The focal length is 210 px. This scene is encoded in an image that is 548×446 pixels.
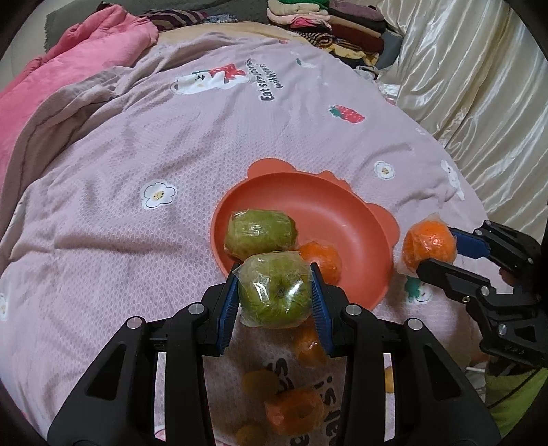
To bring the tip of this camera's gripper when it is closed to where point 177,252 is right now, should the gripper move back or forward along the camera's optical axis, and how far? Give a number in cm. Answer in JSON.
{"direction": "forward", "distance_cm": 2.2}

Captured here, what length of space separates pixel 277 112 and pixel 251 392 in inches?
12.73

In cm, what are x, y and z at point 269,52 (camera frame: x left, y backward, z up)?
(1.4, -48.7, 49.9)

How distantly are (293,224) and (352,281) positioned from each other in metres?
0.077

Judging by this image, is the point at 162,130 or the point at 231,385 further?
the point at 162,130

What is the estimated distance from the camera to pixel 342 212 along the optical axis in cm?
19.5

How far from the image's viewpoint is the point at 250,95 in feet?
0.979

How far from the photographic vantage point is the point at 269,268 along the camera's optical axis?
0.103m

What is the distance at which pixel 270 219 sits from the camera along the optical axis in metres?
0.149

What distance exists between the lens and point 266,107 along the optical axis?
283mm

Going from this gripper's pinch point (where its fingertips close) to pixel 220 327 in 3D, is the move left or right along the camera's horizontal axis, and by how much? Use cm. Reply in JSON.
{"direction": "left", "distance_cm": 2.0}

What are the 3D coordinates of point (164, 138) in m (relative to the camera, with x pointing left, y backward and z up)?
(0.125, -0.205, 0.093)

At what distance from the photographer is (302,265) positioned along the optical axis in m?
0.110

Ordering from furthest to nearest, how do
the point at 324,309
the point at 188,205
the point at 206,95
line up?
the point at 206,95 > the point at 188,205 > the point at 324,309

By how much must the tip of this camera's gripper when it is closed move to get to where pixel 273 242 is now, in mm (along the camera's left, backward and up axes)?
(0, -12, 19)

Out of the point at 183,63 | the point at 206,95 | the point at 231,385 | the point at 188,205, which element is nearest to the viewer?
the point at 231,385

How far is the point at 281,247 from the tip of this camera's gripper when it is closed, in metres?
0.022

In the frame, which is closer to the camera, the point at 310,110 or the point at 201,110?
the point at 201,110

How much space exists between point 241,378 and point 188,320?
9.1 centimetres

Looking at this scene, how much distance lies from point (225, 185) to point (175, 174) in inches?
2.03

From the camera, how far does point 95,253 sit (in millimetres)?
135

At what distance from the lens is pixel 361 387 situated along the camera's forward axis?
41 millimetres

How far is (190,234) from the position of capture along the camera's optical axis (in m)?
0.162

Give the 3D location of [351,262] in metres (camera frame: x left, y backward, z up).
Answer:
(-0.070, -0.180, -0.039)

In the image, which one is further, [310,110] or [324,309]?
[310,110]

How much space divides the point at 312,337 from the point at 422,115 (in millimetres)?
1527

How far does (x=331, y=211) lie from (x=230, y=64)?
0.412 m
